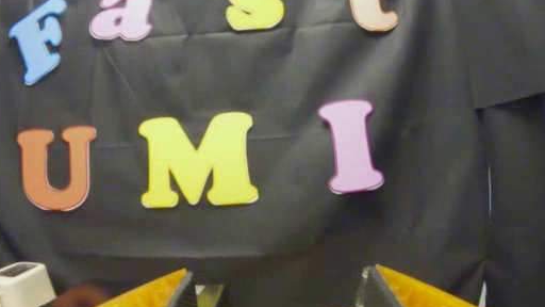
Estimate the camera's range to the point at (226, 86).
102.7 cm
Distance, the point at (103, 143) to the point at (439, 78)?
110.8 cm
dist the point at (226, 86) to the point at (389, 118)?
51.1 cm
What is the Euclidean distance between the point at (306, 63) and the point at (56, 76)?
86.4 cm
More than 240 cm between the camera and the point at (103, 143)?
no
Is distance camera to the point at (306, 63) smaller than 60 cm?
no
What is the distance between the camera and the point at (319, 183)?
97.4 cm
